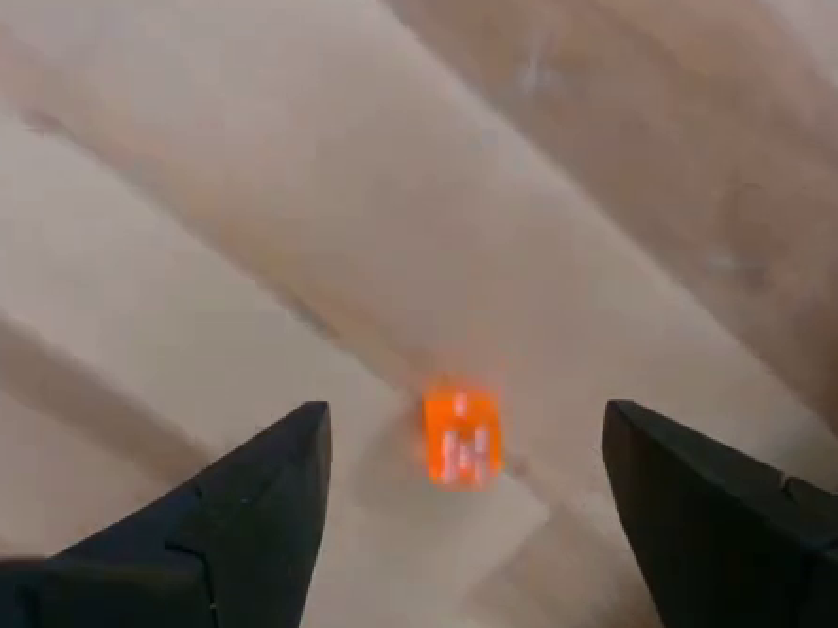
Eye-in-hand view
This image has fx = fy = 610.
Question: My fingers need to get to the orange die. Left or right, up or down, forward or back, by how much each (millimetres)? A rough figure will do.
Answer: 1 mm left / 14 mm down / 16 mm forward

